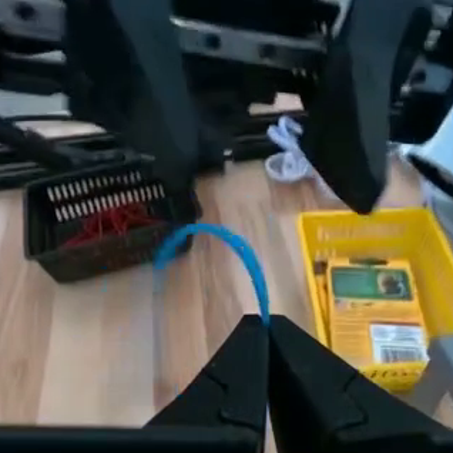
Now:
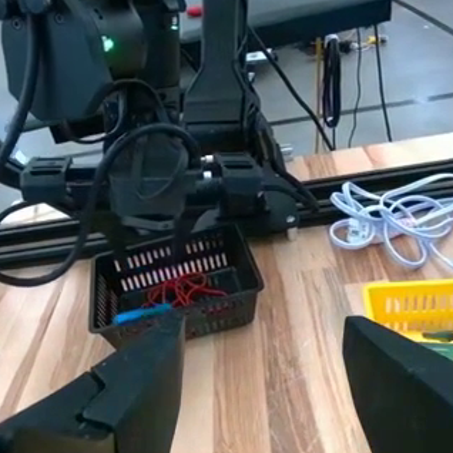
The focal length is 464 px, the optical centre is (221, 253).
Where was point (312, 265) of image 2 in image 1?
[248, 198]
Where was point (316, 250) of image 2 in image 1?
[252, 183]
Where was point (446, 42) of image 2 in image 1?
out of view
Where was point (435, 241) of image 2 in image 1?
hidden
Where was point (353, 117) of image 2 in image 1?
hidden
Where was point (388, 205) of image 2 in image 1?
hidden
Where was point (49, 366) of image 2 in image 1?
out of view
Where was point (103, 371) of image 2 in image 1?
on the gripper
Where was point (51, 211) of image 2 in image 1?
out of view
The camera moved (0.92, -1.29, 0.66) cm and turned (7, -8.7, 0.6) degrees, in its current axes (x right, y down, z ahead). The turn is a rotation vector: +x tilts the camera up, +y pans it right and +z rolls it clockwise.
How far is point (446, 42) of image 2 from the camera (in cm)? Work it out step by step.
In image 1: out of view, so can't triangulate
Depth: about 349.6 cm
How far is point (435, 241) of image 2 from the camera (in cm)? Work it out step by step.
In image 1: hidden, so can't triangulate
Depth: about 48.3 cm
